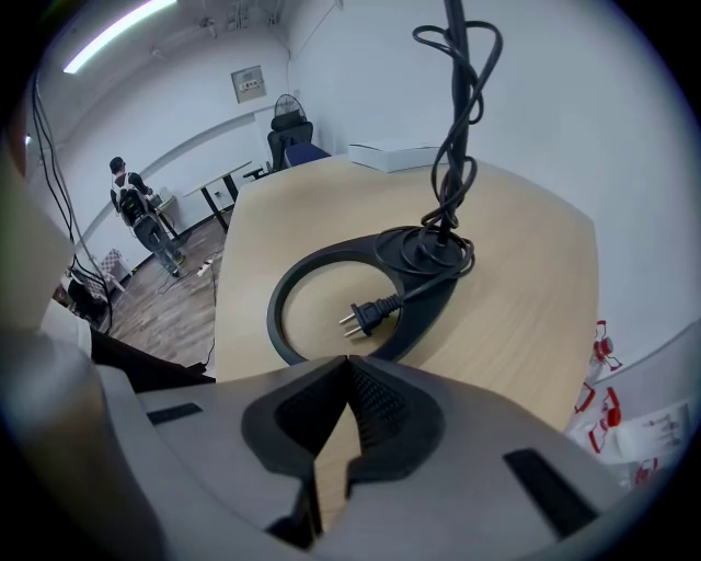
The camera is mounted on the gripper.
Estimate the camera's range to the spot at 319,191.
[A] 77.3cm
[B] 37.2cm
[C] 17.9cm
B

